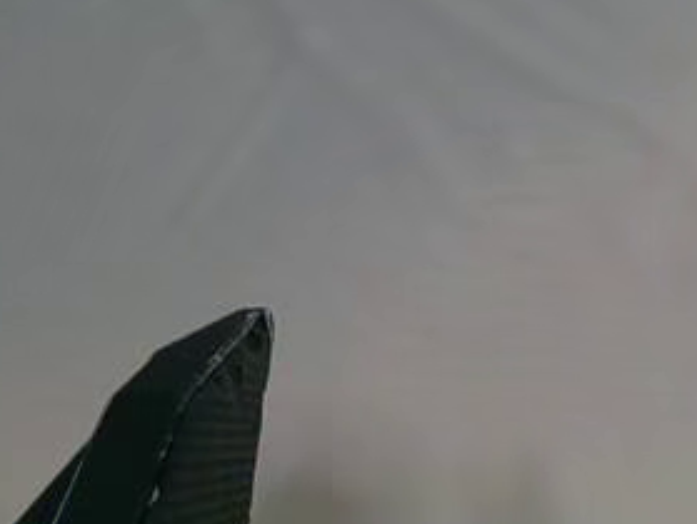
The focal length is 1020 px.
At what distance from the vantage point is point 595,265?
1.387 ft

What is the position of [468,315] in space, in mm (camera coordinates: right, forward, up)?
(49, 419, -22)

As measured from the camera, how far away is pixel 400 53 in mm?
534

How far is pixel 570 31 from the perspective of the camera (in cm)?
51.7

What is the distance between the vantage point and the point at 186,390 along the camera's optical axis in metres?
0.092

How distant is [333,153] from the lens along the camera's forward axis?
49.8 centimetres

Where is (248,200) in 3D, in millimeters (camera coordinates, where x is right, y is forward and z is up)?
(-46, 493, 30)

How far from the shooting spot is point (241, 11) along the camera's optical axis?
1.935 ft

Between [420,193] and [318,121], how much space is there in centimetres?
7.9

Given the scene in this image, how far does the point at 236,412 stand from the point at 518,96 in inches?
16.30

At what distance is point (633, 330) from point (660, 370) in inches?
0.83

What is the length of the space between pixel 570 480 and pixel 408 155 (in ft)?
0.604

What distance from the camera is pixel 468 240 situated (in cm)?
44.4

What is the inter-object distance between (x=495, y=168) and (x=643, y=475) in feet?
0.541

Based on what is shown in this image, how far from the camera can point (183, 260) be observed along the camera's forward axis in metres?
0.478

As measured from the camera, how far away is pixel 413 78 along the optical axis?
51.9 cm

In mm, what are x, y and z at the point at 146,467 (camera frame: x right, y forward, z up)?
(-16, 83, -16)
